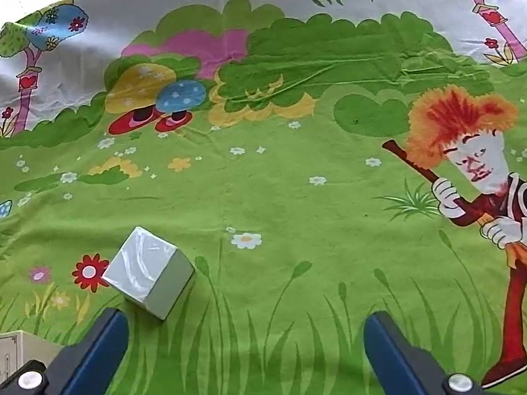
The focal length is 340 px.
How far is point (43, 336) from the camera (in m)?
0.219
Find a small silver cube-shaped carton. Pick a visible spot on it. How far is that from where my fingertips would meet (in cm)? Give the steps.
Where the fingertips would meet: at (250, 311), depth ~ 12.9 cm
Small silver cube-shaped carton: at (149, 271), depth ~ 20.1 cm
Forward = object depth - fingertip depth = 20.1 - 12.9 = 7.2 cm
Right of the fingertips ~ -6.1 cm
Down from the fingertips ~ -0.4 cm
Total distance = sqrt(forward**2 + right**2 + down**2) = sqrt(7.2**2 + (-6.1)**2 + (-0.4)**2) = 9.4 cm
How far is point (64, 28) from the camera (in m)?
0.354
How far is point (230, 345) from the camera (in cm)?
19.9
